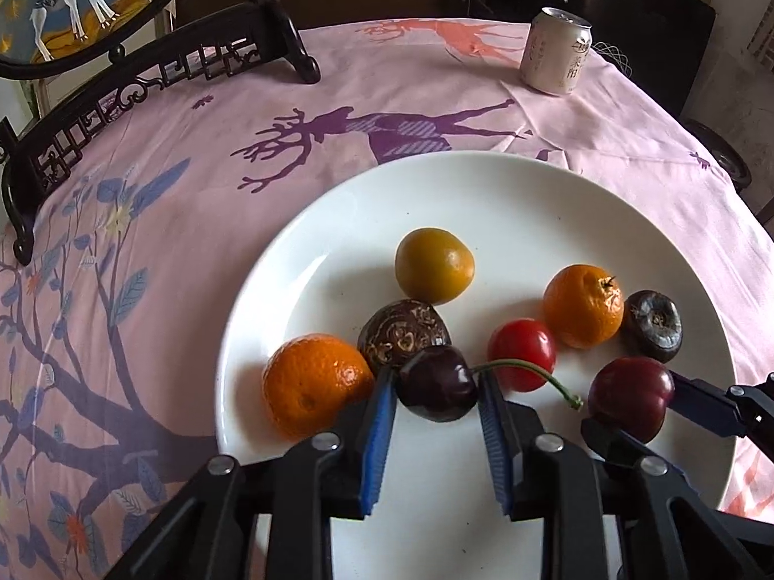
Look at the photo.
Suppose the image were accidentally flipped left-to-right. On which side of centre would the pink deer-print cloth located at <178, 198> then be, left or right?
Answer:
Right.
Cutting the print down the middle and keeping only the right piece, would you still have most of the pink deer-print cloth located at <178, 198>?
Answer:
No.
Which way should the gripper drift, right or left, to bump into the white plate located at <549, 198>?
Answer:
Right.
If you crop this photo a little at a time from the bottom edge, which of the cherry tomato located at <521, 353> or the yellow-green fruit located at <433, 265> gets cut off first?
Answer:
The cherry tomato.
